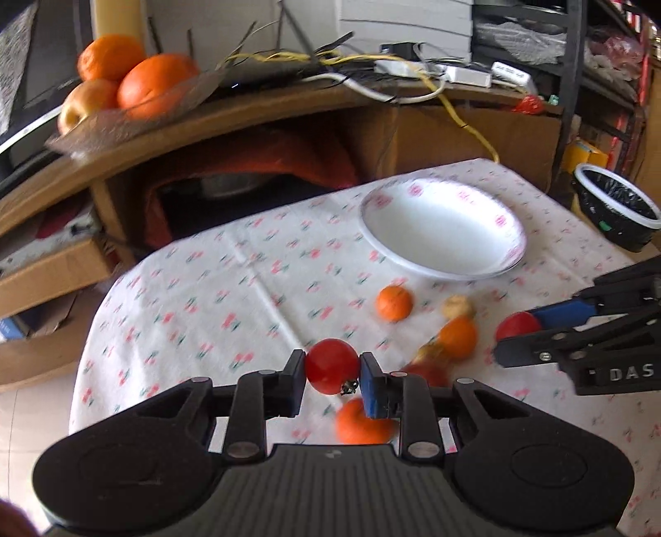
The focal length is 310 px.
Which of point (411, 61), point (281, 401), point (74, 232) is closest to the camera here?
point (281, 401)

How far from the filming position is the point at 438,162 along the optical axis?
452 mm

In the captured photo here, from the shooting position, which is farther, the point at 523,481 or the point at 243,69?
the point at 243,69

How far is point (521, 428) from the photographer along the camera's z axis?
0.06 m

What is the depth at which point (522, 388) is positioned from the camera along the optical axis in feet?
0.65

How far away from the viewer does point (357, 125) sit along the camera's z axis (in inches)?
19.59

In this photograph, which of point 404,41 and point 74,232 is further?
point 404,41

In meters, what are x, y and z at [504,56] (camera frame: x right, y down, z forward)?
(0.454, -0.603, 0.538)

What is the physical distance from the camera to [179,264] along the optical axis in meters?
0.31

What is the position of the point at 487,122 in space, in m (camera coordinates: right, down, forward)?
(0.267, -0.281, 0.424)

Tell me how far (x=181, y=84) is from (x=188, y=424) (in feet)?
1.01

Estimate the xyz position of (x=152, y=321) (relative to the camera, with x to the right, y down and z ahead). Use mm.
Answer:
(-167, 33, 252)

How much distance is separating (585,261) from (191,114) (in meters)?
0.52

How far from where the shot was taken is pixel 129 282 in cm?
29.8

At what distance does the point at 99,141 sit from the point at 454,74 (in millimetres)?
592

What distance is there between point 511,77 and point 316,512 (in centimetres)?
80.7

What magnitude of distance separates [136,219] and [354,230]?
299 millimetres

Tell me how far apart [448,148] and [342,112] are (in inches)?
8.83

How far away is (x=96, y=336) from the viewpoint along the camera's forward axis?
0.25 m

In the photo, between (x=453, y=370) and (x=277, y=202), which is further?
(x=277, y=202)

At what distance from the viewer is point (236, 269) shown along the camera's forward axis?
300 mm

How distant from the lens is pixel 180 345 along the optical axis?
23.4cm

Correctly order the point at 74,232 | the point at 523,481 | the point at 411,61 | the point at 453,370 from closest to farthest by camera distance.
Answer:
the point at 523,481 → the point at 453,370 → the point at 74,232 → the point at 411,61
